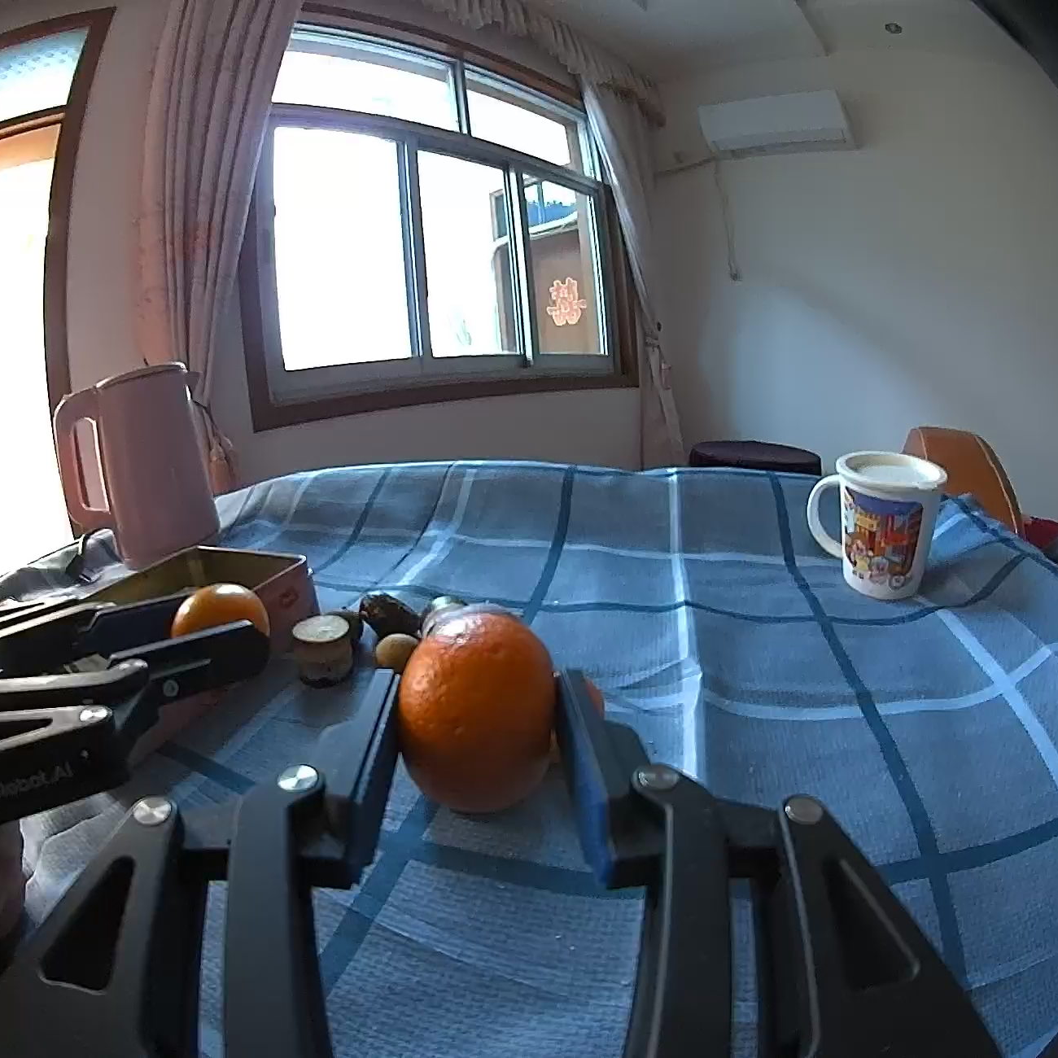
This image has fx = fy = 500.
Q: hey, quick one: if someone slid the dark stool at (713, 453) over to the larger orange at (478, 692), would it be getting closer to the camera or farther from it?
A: Closer.
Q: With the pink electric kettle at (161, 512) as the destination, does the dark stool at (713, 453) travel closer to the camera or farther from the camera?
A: Closer.
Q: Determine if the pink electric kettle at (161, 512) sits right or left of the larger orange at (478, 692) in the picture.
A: Left.
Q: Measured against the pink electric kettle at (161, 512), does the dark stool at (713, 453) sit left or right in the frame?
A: Right.
